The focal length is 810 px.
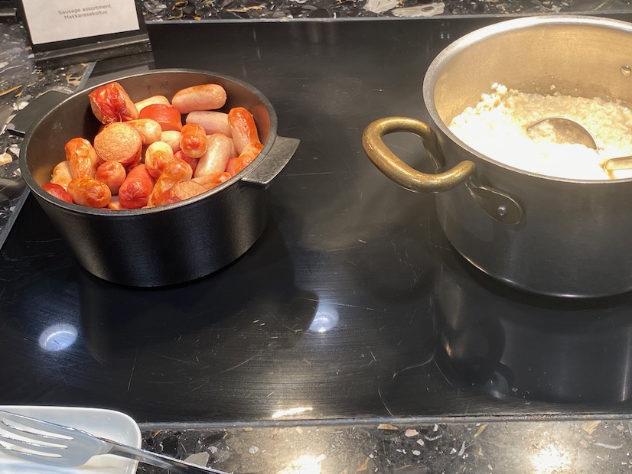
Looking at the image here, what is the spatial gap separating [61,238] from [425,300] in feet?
1.49

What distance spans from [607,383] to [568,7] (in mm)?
791

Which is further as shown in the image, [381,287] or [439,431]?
[381,287]

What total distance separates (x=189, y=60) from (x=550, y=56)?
0.59m

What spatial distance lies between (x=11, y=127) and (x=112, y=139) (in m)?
0.17

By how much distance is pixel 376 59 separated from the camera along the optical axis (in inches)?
49.9

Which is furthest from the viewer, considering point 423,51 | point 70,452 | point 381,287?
point 423,51

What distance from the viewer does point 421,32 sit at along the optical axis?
4.31ft

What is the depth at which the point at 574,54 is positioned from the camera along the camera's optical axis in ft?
3.32

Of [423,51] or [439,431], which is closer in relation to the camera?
[439,431]

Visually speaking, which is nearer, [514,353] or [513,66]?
[514,353]

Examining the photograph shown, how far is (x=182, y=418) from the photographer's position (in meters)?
0.81

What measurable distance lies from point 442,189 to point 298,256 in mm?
255

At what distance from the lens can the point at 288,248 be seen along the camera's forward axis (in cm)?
98

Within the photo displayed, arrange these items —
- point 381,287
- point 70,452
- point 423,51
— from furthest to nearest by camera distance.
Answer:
1. point 423,51
2. point 381,287
3. point 70,452

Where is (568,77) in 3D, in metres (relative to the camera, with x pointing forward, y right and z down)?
(1.04, 0.34, -0.21)

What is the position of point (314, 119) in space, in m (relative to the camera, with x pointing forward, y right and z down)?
(1.17, 0.00, -0.17)

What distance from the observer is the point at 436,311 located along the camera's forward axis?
88 cm

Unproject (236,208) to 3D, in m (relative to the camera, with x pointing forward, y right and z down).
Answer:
(0.90, -0.09, -0.03)

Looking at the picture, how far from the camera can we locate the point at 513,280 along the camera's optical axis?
0.86 meters

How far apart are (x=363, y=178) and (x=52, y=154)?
38 centimetres

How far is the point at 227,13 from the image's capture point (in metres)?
1.42

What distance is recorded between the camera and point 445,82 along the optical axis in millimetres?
952
